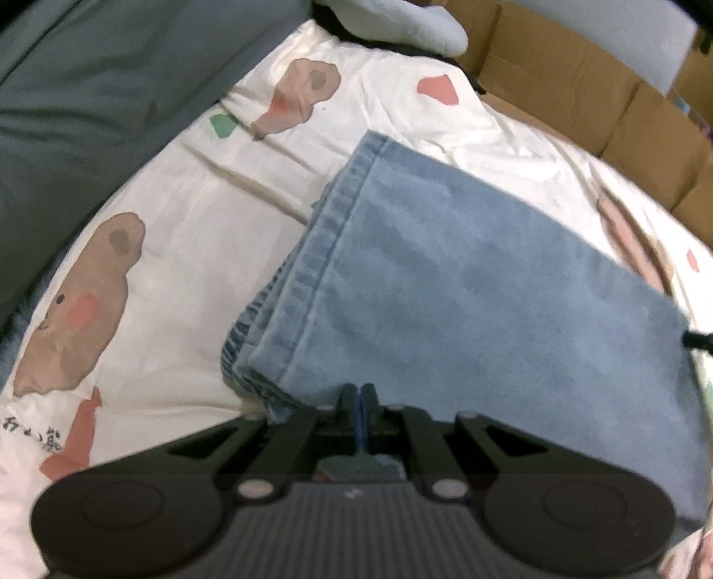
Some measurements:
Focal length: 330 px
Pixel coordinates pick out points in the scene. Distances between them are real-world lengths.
The spot at column 92, row 331 is how far from the spot at column 299, row 201? No need to be exact.
They're about 199 mm apart.
In this image, is the spot at column 272, row 204 over 100 mm away from the camera?
Yes
Camera-to-spot at column 280, row 466 range? No need to be exact.
Estimated at 70 mm.
Now determine: the spot at column 109, row 409 or the spot at column 440, row 448, which is farther from the camera?
It's the spot at column 109, row 409.
What's the depth of the spot at column 92, row 331 in this frame? No need to be exact.
199 mm, roughly.
Along the viewing direction, how far away is the spot at column 299, row 201? No need to be exact.
Its depth is about 257 mm.
Could you estimate how far the spot at column 207, row 181 is from the camera? No need to be exact.
Around 269 mm.
